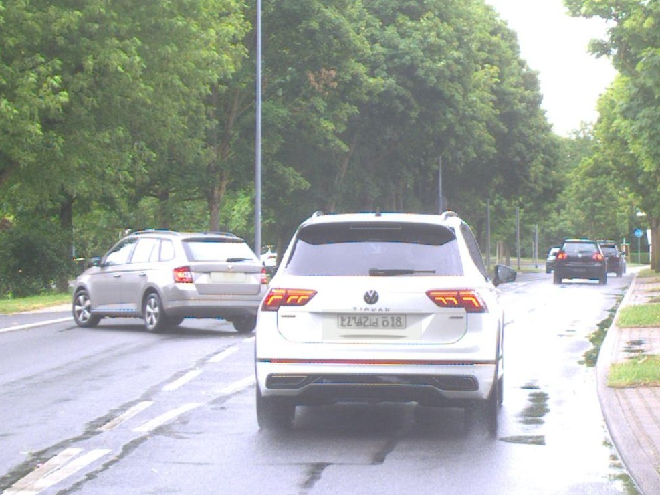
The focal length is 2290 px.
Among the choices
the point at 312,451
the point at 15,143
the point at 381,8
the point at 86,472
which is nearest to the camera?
the point at 86,472

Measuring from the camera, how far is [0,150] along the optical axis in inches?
1993

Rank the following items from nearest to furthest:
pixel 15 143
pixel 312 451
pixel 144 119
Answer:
pixel 312 451
pixel 15 143
pixel 144 119

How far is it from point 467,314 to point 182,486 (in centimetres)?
351

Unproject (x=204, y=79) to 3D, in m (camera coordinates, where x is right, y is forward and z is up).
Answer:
(-3.08, 56.13, 4.09)

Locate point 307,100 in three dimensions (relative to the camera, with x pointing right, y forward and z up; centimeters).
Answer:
(-63, 6472, 412)

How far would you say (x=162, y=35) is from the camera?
50.8m

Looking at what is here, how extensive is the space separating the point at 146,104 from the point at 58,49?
439cm

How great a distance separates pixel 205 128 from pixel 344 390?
44223 mm

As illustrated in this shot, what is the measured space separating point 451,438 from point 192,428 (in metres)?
1.91

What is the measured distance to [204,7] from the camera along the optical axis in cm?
5378

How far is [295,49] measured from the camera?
65.2 m

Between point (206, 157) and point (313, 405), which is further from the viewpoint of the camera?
point (206, 157)

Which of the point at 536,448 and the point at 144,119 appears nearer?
the point at 536,448

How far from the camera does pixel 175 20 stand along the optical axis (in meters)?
54.6

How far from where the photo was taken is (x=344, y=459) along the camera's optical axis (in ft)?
51.9

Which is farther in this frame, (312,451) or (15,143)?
(15,143)

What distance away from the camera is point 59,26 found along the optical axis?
49738mm

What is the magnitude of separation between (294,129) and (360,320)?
52.6 m

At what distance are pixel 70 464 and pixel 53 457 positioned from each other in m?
0.67

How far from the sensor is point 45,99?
49.3 m

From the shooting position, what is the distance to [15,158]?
54.5 m

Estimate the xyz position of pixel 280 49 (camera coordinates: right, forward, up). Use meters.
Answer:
(-1.41, 65.27, 5.60)
